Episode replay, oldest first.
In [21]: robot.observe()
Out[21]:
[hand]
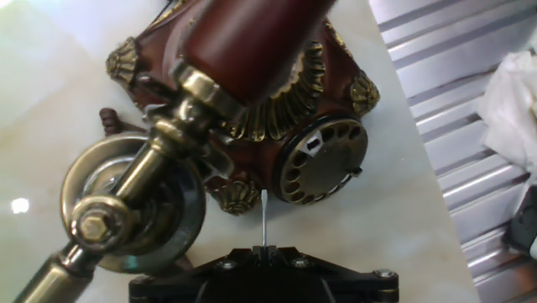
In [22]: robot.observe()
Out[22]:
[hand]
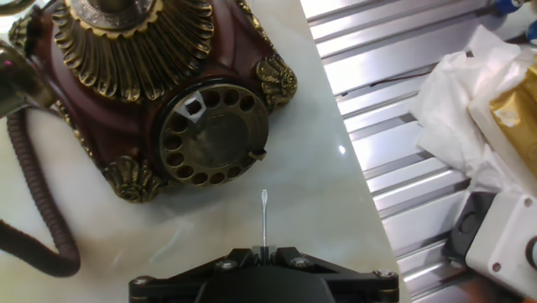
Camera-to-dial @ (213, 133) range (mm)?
263 millimetres
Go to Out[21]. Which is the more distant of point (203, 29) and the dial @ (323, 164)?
The dial @ (323, 164)
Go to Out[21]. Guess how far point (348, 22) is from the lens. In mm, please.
381 millimetres
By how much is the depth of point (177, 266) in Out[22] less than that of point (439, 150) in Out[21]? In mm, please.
56 millimetres
